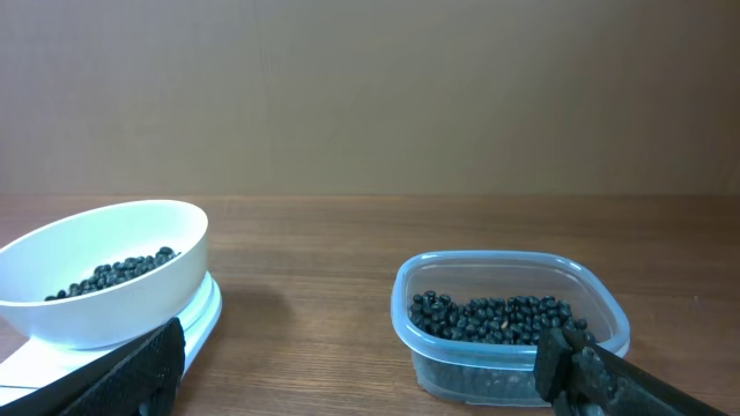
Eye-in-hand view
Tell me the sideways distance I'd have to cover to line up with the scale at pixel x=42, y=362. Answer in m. 0.265 m to the left
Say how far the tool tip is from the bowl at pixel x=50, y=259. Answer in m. about 0.385 m
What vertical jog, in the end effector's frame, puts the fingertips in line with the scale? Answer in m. 0.169 m down
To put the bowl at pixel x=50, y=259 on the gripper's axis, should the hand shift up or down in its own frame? down
